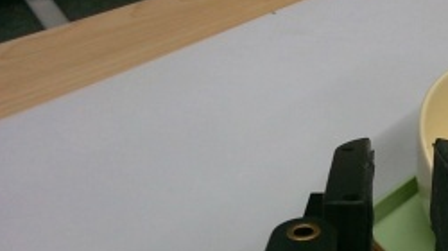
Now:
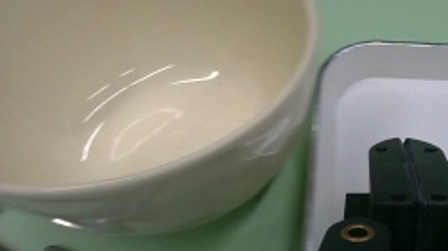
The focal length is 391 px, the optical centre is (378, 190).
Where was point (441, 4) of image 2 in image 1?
out of view
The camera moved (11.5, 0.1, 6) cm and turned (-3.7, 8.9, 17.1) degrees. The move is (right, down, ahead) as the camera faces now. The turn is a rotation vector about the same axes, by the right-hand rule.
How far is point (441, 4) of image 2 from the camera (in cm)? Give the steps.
Match in image 1: out of view, so can't triangulate
Depth by eye ≈ 26.1 cm
